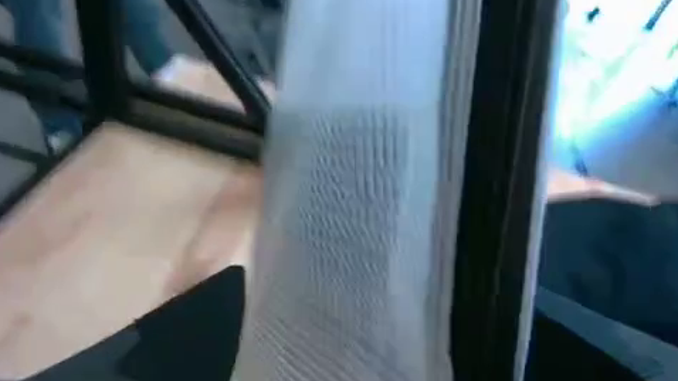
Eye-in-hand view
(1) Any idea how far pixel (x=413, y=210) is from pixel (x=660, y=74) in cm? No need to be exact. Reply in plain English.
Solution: Estimated: 468 centimetres.
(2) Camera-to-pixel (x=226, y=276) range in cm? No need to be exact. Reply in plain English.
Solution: I'd estimate 10 centimetres.
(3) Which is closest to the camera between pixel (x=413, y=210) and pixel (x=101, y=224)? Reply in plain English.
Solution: Looks like pixel (x=413, y=210).
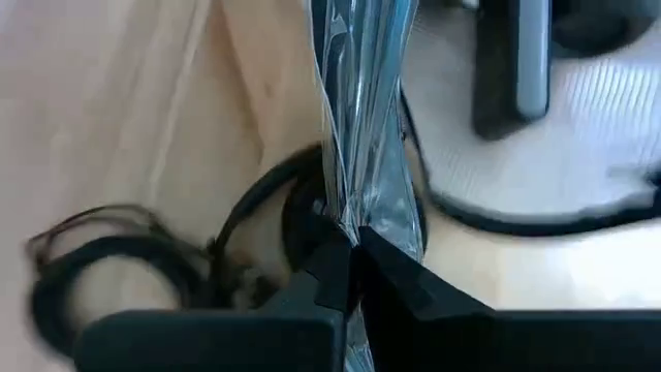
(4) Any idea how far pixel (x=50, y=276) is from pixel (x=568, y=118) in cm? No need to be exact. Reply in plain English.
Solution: Estimated: 30 centimetres.
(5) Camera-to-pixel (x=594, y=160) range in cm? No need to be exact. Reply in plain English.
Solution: I'd estimate 21 centimetres.
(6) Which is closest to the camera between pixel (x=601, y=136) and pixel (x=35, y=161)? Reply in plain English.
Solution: Looks like pixel (x=35, y=161).
